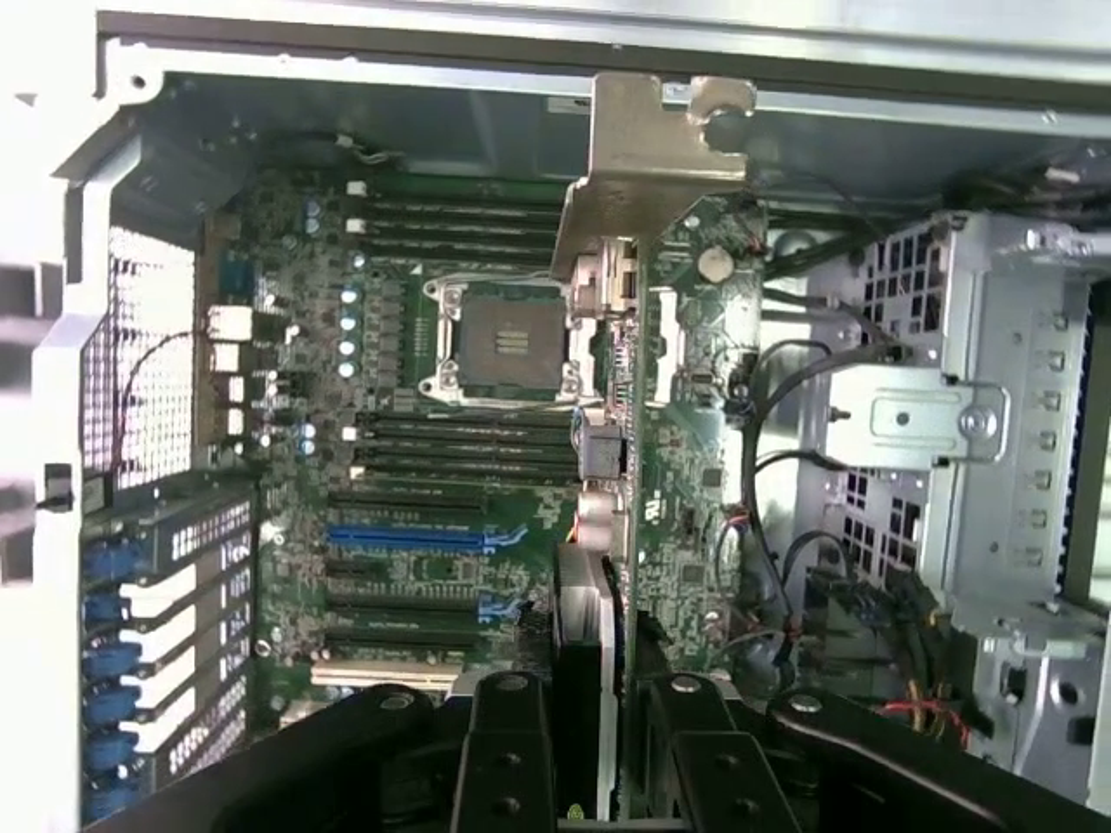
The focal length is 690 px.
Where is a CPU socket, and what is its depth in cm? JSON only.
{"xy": [511, 347], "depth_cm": 39.1}
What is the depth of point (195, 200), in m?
0.313
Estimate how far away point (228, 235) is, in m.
0.364
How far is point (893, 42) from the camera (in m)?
0.395
